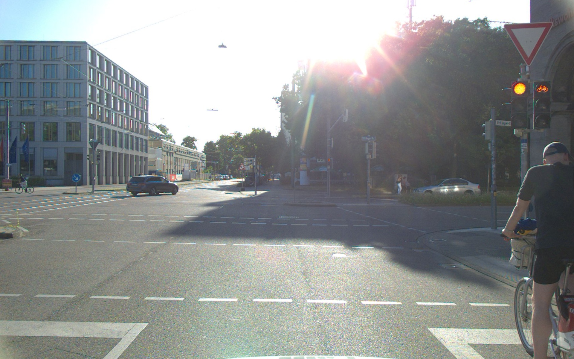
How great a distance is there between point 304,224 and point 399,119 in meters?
27.6

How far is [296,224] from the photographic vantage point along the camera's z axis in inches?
639

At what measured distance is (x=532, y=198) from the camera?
3917mm

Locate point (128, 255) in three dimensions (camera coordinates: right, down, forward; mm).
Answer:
(-3174, 1457, 9397)

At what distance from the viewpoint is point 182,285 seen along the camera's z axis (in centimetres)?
712

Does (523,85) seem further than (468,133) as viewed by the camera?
No

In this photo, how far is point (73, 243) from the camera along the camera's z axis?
10.9 meters

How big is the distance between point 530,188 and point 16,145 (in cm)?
8381

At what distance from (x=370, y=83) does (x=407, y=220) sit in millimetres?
27644

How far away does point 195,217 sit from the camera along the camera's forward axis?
1774 centimetres

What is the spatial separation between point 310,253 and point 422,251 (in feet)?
8.65

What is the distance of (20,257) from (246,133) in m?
70.0

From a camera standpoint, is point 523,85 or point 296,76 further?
point 296,76

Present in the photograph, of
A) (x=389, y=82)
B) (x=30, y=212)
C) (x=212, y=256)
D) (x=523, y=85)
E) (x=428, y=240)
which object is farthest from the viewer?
(x=389, y=82)

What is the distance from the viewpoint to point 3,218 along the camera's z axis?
57.4 ft

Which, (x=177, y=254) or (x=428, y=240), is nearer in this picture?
(x=177, y=254)

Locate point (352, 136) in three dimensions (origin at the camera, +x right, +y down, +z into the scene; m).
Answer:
(5.56, -3.46, 44.24)

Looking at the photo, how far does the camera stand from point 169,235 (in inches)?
493

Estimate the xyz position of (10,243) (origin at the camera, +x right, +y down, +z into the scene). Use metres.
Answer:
(-6.19, 1.40, 10.60)

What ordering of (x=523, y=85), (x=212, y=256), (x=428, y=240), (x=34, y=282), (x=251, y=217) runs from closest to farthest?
(x=34, y=282) → (x=523, y=85) → (x=212, y=256) → (x=428, y=240) → (x=251, y=217)

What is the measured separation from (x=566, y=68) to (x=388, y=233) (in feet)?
21.7

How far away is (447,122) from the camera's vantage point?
44454 millimetres

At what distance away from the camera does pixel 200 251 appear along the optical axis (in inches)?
400
